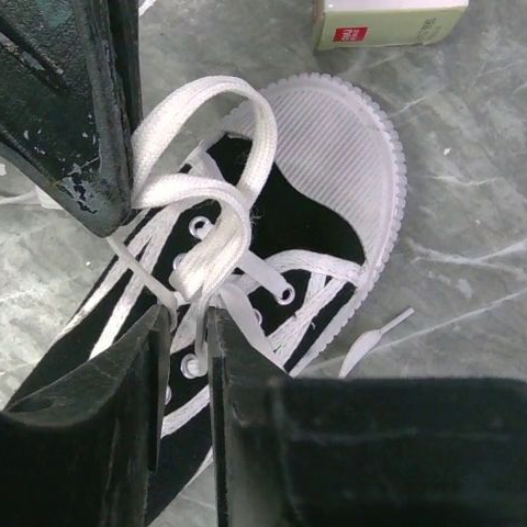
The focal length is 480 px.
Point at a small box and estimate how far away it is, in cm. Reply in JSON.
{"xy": [354, 22], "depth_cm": 19.2}
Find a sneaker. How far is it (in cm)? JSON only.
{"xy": [322, 191], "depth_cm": 18.2}
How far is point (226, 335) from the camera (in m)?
0.118
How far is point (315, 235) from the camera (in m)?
0.183
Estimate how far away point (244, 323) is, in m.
0.178
